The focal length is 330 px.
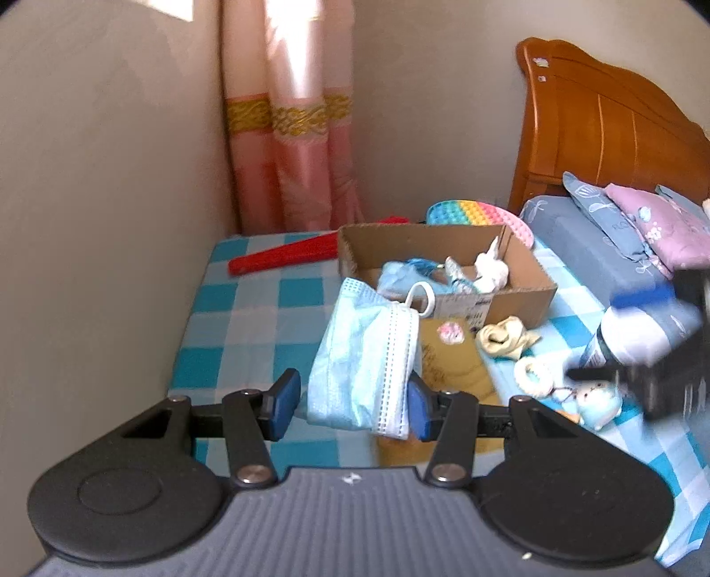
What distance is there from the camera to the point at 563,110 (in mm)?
859

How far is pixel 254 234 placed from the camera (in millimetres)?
646

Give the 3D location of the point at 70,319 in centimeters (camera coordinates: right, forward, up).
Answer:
(-17.5, 15.0, -1.3)

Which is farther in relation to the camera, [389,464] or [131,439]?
[389,464]

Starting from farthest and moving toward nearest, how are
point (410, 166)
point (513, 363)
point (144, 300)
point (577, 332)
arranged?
point (410, 166), point (577, 332), point (513, 363), point (144, 300)

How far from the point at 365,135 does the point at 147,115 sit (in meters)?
0.919

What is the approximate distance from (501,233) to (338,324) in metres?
0.345

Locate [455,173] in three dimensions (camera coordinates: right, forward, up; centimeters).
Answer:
(39.5, 115.6, 47.6)

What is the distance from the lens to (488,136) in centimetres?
105.8

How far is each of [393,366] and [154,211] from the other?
0.280 meters

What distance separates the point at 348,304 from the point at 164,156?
28.7 centimetres

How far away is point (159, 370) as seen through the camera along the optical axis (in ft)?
0.888

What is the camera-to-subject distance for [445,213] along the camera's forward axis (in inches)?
22.04

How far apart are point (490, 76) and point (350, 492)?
1.290 meters

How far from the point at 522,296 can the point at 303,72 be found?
1.402ft

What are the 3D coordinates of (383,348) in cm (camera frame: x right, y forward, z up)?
(1.3, 14.0, -2.1)

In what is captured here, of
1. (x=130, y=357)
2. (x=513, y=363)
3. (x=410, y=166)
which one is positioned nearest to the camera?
(x=130, y=357)

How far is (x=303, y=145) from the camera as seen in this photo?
0.479 metres

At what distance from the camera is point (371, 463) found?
0.234 metres

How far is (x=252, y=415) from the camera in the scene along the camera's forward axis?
0.084 metres

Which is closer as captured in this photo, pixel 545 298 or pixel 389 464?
pixel 389 464

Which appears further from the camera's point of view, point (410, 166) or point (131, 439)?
point (410, 166)

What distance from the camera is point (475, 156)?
1114mm
